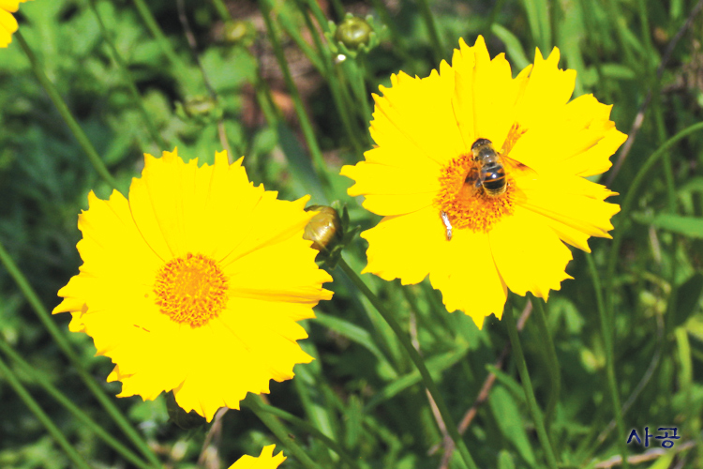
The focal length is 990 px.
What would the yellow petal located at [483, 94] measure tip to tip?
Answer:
Looks like 2.4 cm.
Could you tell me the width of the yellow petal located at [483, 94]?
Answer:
Maybe 1.4 cm.
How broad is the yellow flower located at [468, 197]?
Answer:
roughly 5.9 cm
